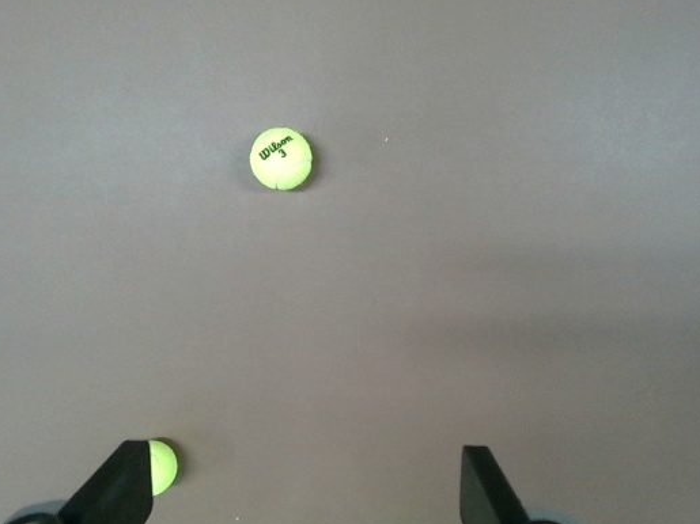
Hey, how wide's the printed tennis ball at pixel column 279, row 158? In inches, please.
2.6
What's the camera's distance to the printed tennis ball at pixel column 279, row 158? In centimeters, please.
57.1
